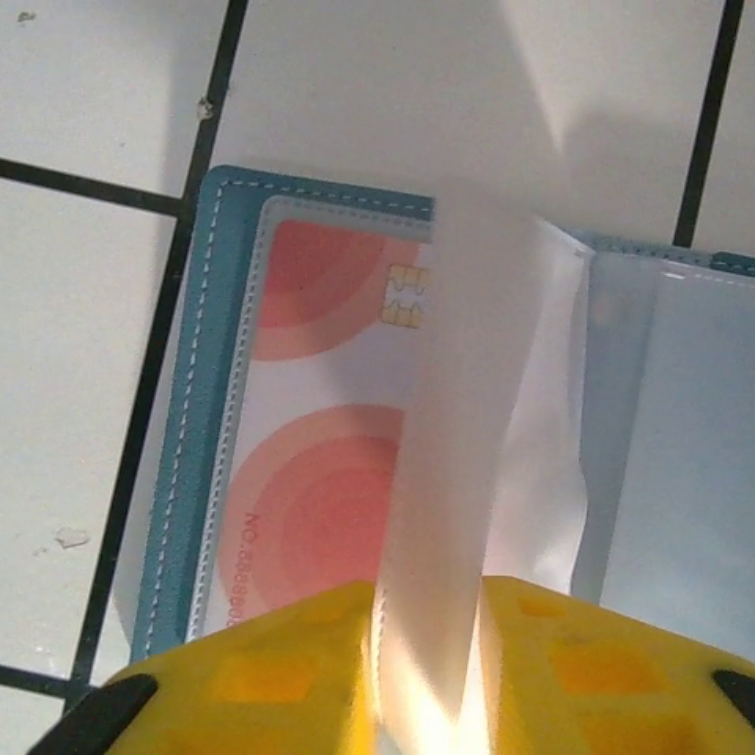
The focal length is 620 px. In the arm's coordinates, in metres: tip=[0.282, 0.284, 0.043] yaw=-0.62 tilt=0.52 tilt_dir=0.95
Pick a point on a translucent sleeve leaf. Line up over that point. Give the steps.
Translucent sleeve leaf: at (463, 408)
Where the gripper would land: (429, 583)
Error right in the picture ≈ 0.007 m
Error up in the picture ≈ 0.030 m
Picture right, in the arm's axes = (cos(yaw), sin(yaw)) = (cos(-0.62), sin(-0.62)) = (0.814, -0.581)
Picture up, in the arm's axes = (-sin(yaw), cos(yaw)) = (0.581, 0.814)
Move = error right · picture right + error up · picture up = 0.007 · (0.814, -0.581) + 0.030 · (0.581, 0.814) = (0.023, 0.020) m
Goal = tip + move = (0.282, 0.284) + (0.023, 0.020) = (0.305, 0.304) m
Length of the move = √(0.023² + 0.020²) = 0.030 m
Already lined up (within 0.02 m)? 0.030 ≥ 0.02, so no
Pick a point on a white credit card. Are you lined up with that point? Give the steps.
White credit card: at (315, 471)
Where the gripper would land: (429, 583)
Error right in the picture ≈ -0.022 m
Error up in the picture ≈ 0.020 m
Picture right, in the arm's axes = (cos(yaw), sin(yaw)) = (cos(-0.62), sin(-0.62)) = (0.814, -0.581)
Picture up, in the arm's axes = (-sin(yaw), cos(yaw)) = (0.581, 0.814)
Move = error right · picture right + error up · picture up = -0.022 · (0.814, -0.581) + 0.020 · (0.581, 0.814) = (-0.006, 0.029) m
Goal = tip + move = (0.282, 0.284) + (-0.006, 0.029) = (0.276, 0.313) m
Length of the move = √((-0.006)² + 0.029²) = 0.030 m
Lined up (within 0.02 m)? 0.030 ≥ 0.02, so no
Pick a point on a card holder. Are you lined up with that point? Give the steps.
Card holder: at (184, 471)
Where the gripper would land: (429, 583)
Error right in the picture ≈ -0.048 m
Error up in the picture ≈ 0.020 m
Picture right, in the arm's axes = (cos(yaw), sin(yaw)) = (cos(-0.62), sin(-0.62)) = (0.814, -0.581)
Picture up, in the arm's axes = (-sin(yaw), cos(yaw)) = (0.581, 0.814)
Move = error right · picture right + error up · picture up = -0.048 · (0.814, -0.581) + 0.020 · (0.581, 0.814) = (-0.027, 0.044) m
Goal = tip + move = (0.282, 0.284) + (-0.027, 0.044) = (0.255, 0.328) m
Length of the move = √((-0.027)² + 0.044²) = 0.052 m
Lined up (within 0.02 m)? 0.052 ≥ 0.02, so no
